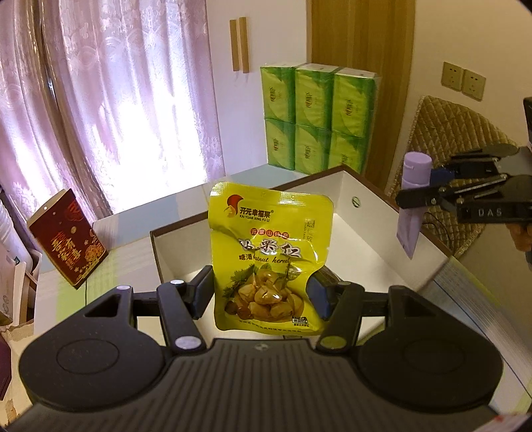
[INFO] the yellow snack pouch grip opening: 6.9 centimeters
